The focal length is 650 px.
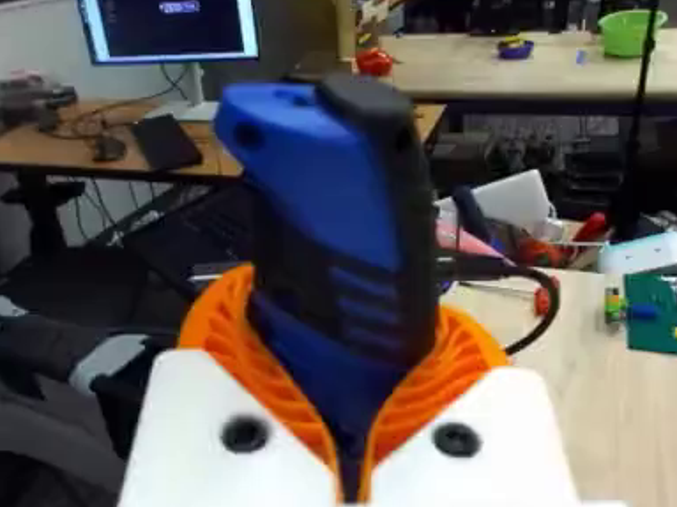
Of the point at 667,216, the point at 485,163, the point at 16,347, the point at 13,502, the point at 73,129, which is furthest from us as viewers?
the point at 485,163

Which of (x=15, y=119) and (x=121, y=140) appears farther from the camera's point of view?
(x=15, y=119)

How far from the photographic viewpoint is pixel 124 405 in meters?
0.39

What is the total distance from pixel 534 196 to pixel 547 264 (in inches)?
5.61

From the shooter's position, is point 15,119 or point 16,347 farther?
point 15,119

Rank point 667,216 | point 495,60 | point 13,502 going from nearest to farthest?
point 667,216
point 13,502
point 495,60

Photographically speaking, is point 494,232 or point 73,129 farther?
point 73,129

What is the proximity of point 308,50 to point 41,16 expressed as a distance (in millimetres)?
1134

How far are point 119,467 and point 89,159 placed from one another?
149.1cm

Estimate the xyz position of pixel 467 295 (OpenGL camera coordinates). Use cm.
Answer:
(16.7, -5.5, -84.0)

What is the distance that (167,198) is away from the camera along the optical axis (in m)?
3.40

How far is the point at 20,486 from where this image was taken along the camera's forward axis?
1.76 m

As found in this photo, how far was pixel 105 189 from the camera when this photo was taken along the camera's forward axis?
121.23 inches

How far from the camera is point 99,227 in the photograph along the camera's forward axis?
3037 mm

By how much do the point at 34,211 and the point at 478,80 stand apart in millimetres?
1527

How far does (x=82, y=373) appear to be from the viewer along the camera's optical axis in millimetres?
417

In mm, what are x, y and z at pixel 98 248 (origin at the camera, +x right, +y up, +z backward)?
(-752, 16, -2012)

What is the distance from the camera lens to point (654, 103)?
2.00m

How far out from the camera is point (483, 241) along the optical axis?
1.09m

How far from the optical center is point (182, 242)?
107.5 centimetres

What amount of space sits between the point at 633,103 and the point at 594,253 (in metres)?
1.18

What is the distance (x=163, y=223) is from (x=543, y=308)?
0.67 meters

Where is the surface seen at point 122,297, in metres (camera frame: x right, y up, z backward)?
(-0.579, -0.119, -1.726)
